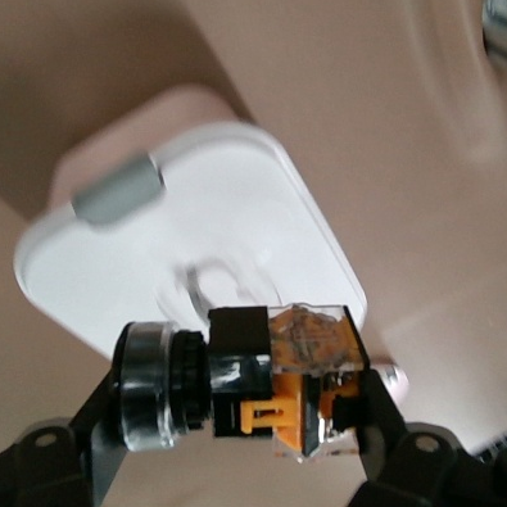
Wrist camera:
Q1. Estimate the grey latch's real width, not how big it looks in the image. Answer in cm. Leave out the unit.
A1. 3.3

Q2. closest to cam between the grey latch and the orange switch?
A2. orange switch

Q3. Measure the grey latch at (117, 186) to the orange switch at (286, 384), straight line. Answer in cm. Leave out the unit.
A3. 26.1

